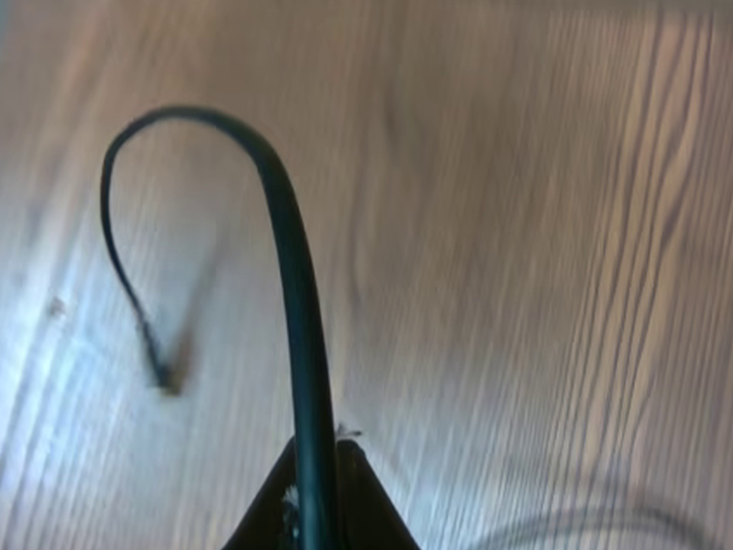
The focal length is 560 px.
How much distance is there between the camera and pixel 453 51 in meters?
0.339

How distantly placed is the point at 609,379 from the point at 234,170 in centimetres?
24.9

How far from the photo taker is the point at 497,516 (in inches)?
12.59

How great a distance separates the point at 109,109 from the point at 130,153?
0.107 ft

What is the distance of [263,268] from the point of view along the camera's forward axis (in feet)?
1.097

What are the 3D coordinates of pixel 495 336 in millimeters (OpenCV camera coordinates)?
(73, 35, 327)

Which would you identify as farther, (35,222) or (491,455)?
(35,222)

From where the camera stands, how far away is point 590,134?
33.3cm

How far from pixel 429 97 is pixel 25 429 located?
0.321 meters

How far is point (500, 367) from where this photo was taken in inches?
12.83

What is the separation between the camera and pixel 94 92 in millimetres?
347

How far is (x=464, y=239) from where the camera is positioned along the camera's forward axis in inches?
13.04

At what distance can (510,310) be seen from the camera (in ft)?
1.075

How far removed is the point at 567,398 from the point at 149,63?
324 millimetres

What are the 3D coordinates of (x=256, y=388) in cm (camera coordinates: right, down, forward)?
(-6.5, 6.7, 32.9)

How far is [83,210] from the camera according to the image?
0.342 meters

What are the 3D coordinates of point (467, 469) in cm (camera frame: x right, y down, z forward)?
(5.7, 11.0, 32.2)

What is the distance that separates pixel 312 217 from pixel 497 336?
0.420ft

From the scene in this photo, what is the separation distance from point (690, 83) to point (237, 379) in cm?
31.4

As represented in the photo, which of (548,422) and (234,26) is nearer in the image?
(548,422)
